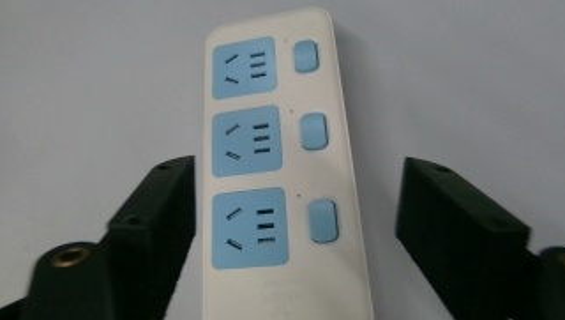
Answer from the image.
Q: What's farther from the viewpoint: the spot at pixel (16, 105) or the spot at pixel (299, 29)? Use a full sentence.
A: Looking at the spot at pixel (16, 105) and the spot at pixel (299, 29), the one further back is the spot at pixel (16, 105).
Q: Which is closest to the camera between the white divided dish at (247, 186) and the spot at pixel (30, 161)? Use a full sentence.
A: I'd need a view that shows the white divided dish, and this one doesn't.
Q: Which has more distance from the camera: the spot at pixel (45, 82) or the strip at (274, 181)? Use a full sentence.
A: From the camera's viewpoint, the farther of the strip at (274, 181) and the spot at pixel (45, 82) is the spot at pixel (45, 82).
